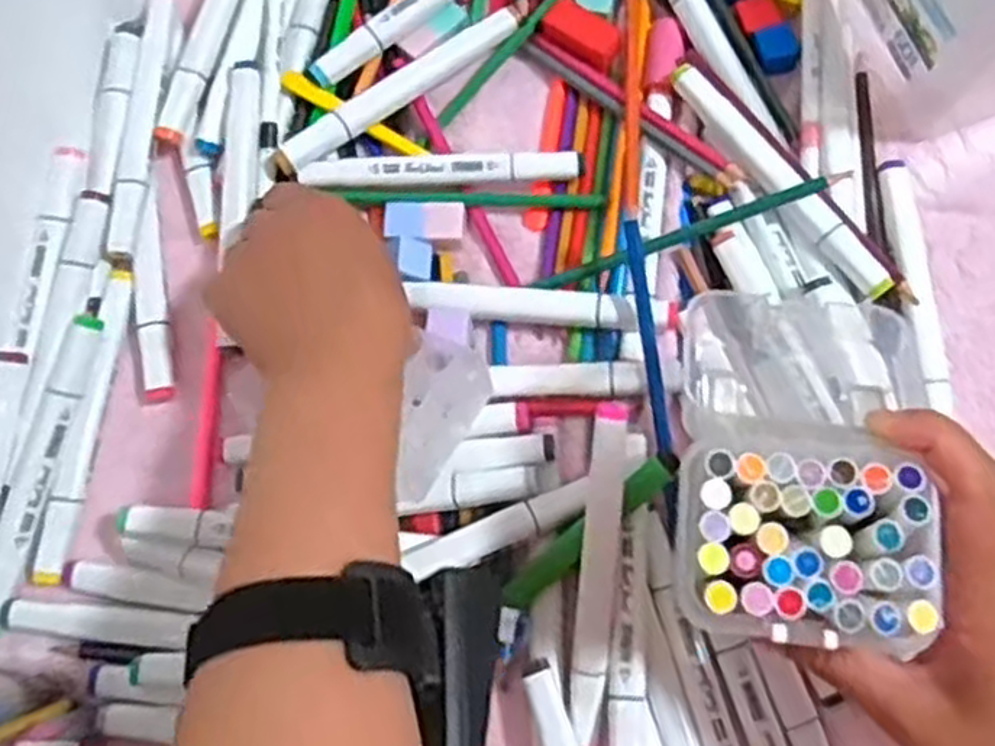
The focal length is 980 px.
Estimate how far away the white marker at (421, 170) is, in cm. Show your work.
Edge pixels: (297, 179), (582, 166)
True size across the view ≈ 14.8 cm
Size in the image = √((582 - 297)² + (179 - 166)²) = 285 px
Depth = focal length · true size / size in the image = 980 · 14.8 / 285 = 50.9 cm
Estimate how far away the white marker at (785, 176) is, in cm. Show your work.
Edge pixels: (678, 70), (885, 294)
True size across the view ≈ 15.6 cm
Size in the image = √((885 - 678)² + (294 - 70)²) = 305 px
Depth = focal length · true size / size in the image = 980 · 15.6 / 305 = 50.1 cm
